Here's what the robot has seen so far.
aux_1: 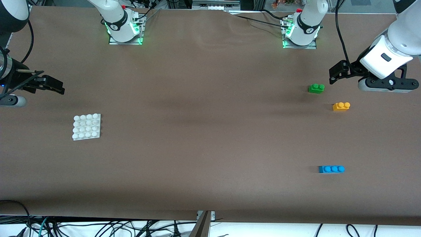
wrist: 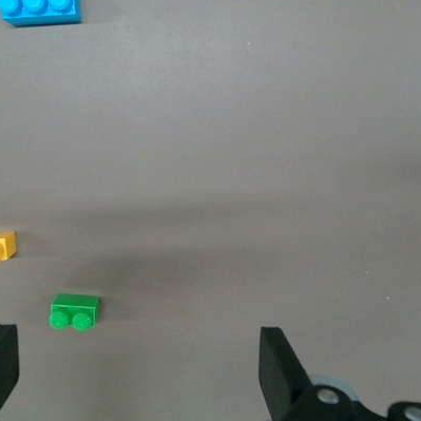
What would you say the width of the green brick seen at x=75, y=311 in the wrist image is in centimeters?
6.6
